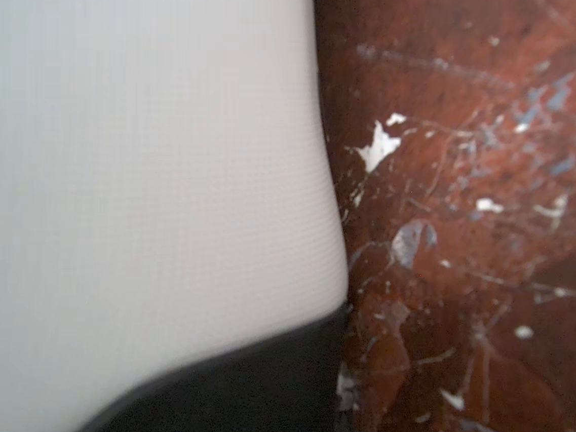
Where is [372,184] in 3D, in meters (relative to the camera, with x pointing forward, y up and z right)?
(0.084, 0.007, 0.021)

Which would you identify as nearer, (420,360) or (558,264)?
(558,264)

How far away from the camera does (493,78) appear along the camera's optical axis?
0.06m

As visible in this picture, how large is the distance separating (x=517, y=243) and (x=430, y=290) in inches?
0.80

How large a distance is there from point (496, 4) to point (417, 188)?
35 millimetres

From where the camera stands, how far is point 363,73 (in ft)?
0.28

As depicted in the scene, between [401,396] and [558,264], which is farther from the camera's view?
[401,396]

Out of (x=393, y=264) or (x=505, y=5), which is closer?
(x=505, y=5)

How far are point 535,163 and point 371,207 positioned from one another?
0.122 ft

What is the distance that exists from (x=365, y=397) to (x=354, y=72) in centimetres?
8.0

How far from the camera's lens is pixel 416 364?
74mm

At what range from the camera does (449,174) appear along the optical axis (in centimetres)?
6.7

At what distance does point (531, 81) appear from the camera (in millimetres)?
55

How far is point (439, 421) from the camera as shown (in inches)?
2.75

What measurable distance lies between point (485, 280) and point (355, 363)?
4.3 centimetres

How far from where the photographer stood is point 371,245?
0.278 feet

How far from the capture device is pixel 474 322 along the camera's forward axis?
63 mm

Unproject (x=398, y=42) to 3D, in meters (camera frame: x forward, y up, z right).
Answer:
(0.077, 0.037, 0.026)

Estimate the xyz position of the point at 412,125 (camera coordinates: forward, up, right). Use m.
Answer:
(0.075, 0.019, 0.028)

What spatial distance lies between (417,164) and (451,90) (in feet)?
0.05

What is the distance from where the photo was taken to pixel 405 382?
0.253 ft
